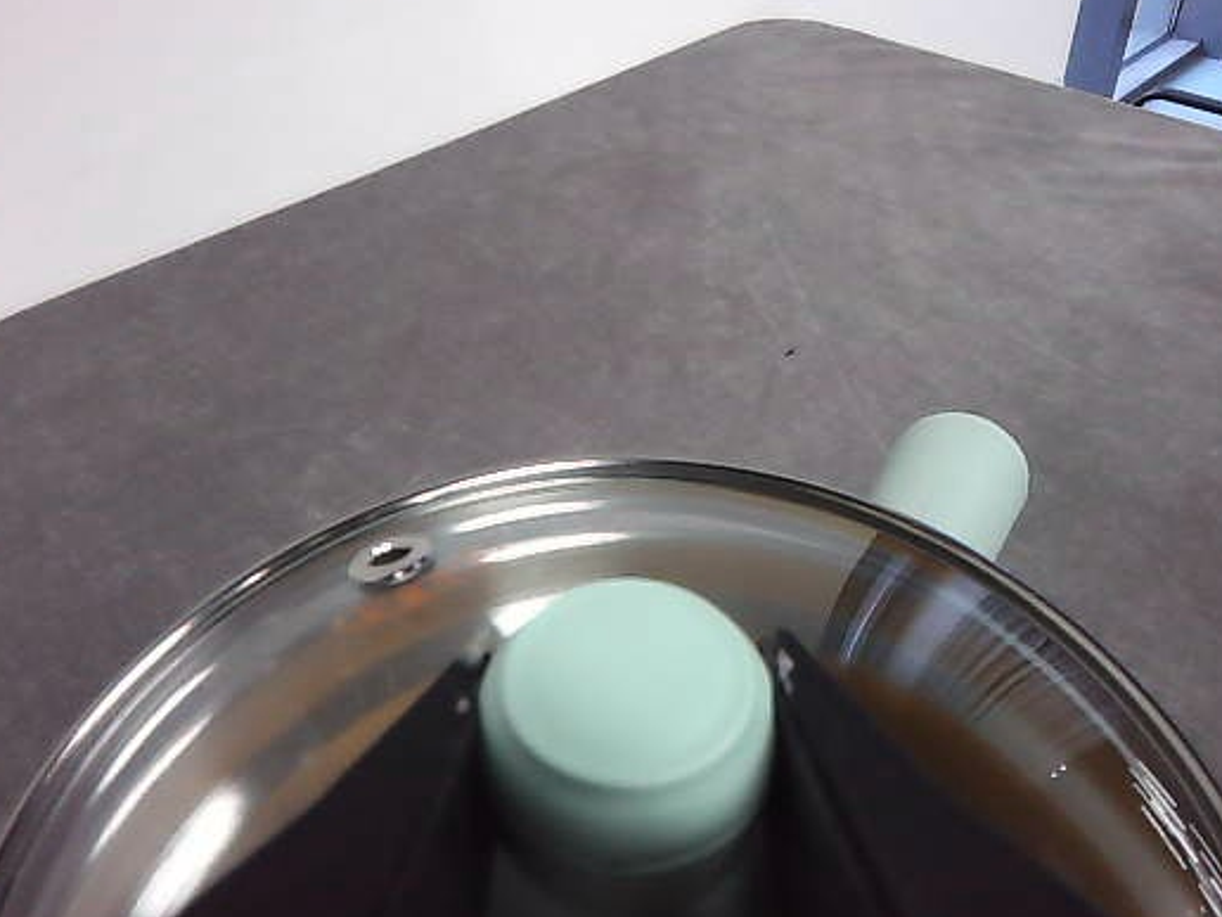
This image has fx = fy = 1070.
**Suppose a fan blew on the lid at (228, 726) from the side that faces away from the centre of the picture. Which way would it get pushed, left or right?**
right

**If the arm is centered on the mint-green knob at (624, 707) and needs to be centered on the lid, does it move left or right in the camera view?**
left

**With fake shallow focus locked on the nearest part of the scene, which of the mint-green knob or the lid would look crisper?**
the mint-green knob

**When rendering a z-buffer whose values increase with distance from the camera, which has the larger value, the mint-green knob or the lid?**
the lid

